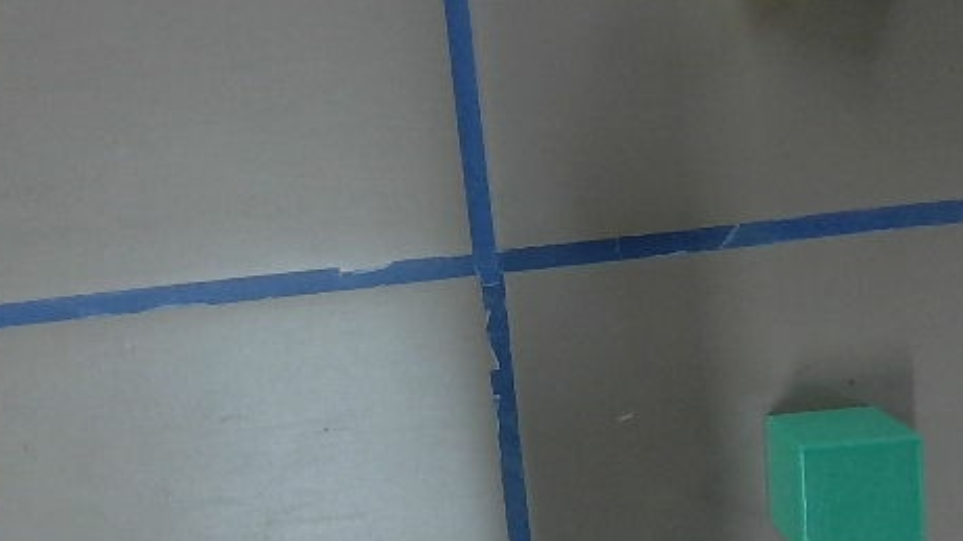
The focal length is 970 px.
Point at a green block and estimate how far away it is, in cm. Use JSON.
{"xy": [847, 464], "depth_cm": 37.8}
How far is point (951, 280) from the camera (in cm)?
41.9
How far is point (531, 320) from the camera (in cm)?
41.8
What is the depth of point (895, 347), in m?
0.423
